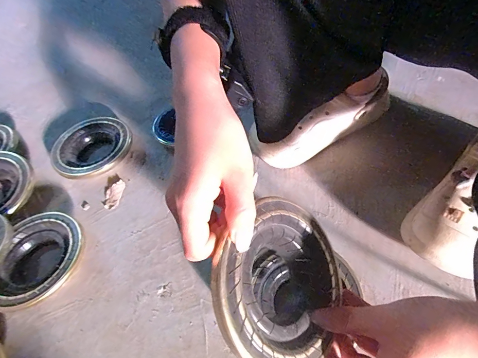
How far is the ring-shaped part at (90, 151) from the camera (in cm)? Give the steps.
Edges: (51, 163), (131, 132)
True size: about 14.0 cm
Size in pixels = sqrt((131 - 51)^2 + (163 - 132)^2) = 86 px
Focal length: about 290 px
Depth = focal length * true size / size in pixels = 290 * 14.0 / 86 = 47.2 cm
